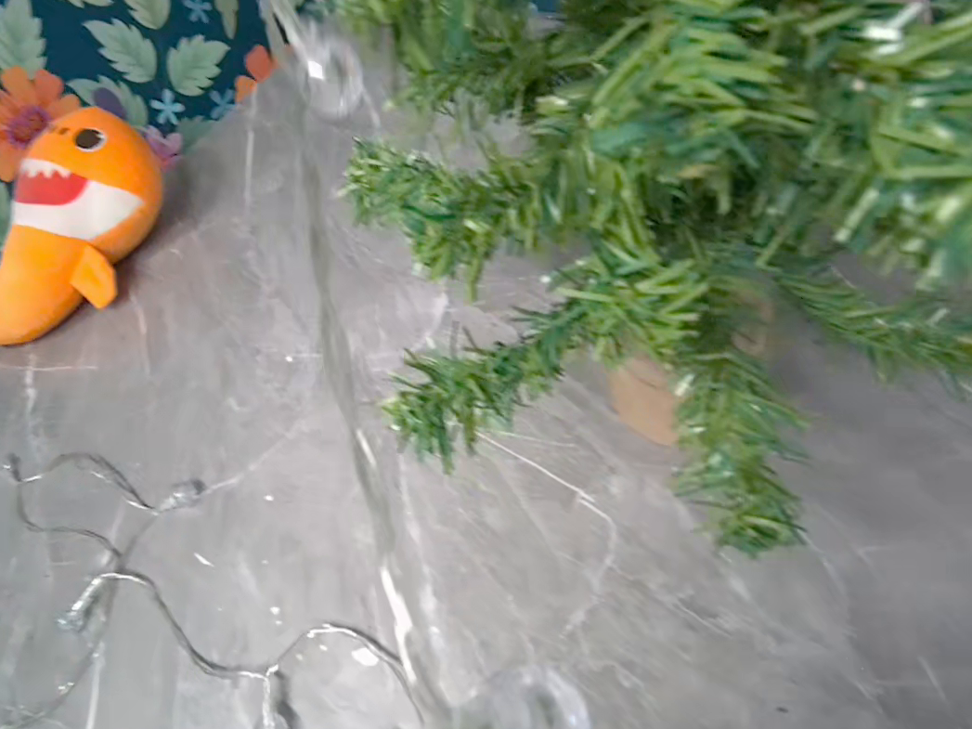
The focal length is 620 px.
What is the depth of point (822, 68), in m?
0.14
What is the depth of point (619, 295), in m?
0.19
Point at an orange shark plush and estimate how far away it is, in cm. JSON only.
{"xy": [86, 205], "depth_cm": 49.7}
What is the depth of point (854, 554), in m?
0.29
